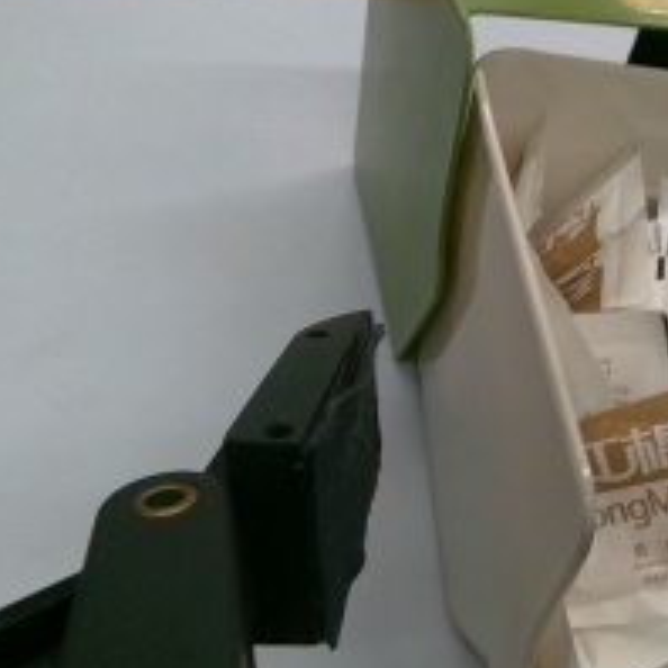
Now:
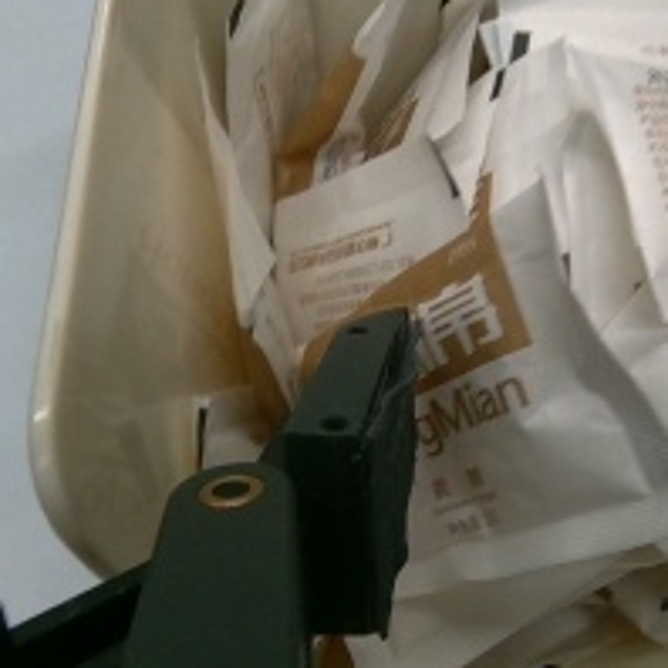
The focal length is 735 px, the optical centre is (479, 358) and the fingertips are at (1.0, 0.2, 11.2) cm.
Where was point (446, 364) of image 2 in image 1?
out of view
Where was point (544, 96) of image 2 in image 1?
out of view
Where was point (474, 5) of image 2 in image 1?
[642, 206]
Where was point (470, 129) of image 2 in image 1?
[651, 301]
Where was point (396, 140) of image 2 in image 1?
[590, 297]
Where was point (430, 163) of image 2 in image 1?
[653, 328]
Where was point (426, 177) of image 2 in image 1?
[647, 336]
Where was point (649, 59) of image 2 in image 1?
out of view
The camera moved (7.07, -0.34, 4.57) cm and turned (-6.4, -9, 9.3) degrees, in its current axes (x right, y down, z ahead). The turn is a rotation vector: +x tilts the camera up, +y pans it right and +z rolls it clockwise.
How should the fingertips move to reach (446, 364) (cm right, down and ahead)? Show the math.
In image 1: out of view, so can't triangulate
Depth ≈ 10.3 cm
Right of the camera = (x − centre x) × depth / focal length = (446 − 479) × 10.3 / 735 = -0.5 cm
Down from the camera = (y − centre y) × depth / focal length = (364 − 358) × 10.3 / 735 = 0.1 cm
Offset = (right, down, depth) − fingertips = (-0.5, 0.1, 10.3) − (1.0, 0.2, 11.2) = (-1.5, -0.1, -0.9) cm
Is that point where the fingertips would close? yes
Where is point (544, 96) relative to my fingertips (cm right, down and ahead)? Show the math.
In image 1: out of view, so can't triangulate
Depth ≈ 13.4 cm
Right of the camera = (x − centre x) × depth / focal length = (544 − 479) × 13.4 / 735 = 1.2 cm
Down from the camera = (y − centre y) × depth / focal length = (96 − 358) × 13.4 / 735 = -4.8 cm
Offset = (right, down, depth) − fingertips = (1.2, -4.8, 13.4) − (1.0, 0.2, 11.2) = (0.2, -5.0, 2.2) cm
Is that point where the fingertips would close? no
